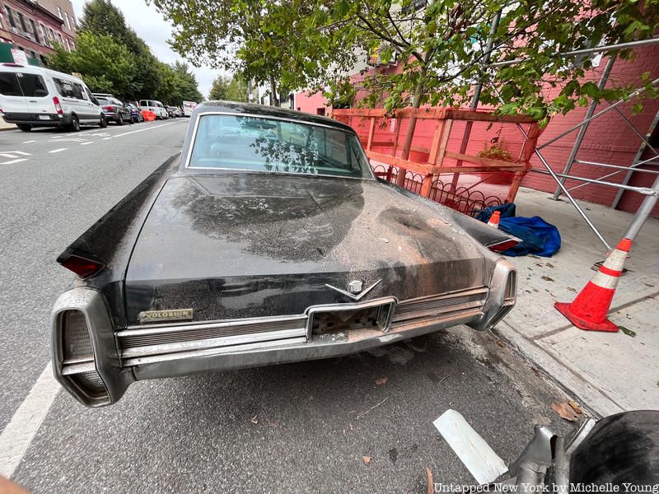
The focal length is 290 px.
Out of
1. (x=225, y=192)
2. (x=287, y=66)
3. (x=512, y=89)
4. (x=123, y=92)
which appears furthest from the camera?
(x=123, y=92)

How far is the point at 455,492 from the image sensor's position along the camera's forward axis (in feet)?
4.50

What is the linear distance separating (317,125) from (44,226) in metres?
3.70

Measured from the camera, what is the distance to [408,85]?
4.39m

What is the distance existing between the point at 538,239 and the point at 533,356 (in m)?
2.39

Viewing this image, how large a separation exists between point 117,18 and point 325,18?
51.5m

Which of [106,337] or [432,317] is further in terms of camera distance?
[432,317]

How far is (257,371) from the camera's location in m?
1.94

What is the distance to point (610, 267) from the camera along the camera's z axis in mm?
2637

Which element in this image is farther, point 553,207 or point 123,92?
point 123,92

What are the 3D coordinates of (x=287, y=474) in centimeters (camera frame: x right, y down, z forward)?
(-20, 110, 141)

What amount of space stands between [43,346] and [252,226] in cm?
172

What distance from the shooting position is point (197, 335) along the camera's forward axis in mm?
1285

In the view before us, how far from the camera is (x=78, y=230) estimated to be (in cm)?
363

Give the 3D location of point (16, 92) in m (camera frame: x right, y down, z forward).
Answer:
(-11.48, -5.65, 10.67)

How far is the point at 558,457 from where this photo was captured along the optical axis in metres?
1.01

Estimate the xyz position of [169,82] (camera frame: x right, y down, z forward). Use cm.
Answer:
(-2379, -2440, 4328)

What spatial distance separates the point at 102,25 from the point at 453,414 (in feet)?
177

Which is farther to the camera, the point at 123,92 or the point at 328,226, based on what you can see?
the point at 123,92

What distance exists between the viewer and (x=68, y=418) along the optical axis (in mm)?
1557

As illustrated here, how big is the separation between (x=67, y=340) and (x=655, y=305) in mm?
4805

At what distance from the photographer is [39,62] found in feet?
84.0

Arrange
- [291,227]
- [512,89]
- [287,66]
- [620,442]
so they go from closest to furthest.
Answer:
[620,442] < [291,227] < [512,89] < [287,66]
